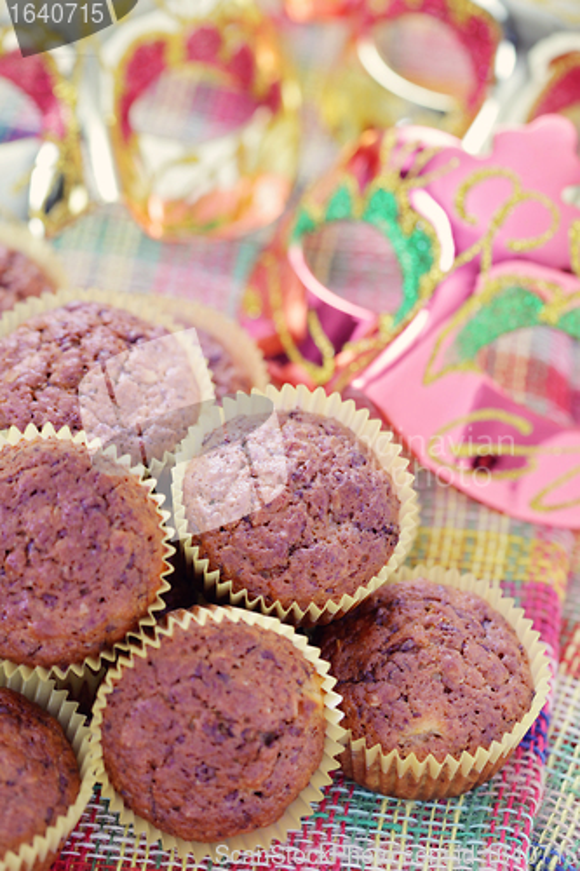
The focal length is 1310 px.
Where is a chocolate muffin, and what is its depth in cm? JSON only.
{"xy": [215, 730], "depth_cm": 34.6}
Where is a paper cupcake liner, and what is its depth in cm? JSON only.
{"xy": [303, 796], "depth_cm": 36.9}
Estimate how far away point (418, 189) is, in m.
0.469
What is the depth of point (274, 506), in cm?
36.9
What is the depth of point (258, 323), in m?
0.514
